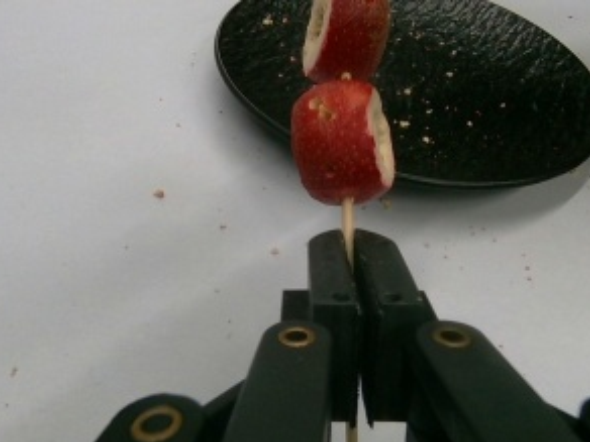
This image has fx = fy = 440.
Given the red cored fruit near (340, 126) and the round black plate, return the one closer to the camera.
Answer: red cored fruit
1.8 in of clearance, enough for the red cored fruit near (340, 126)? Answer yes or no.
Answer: Yes.
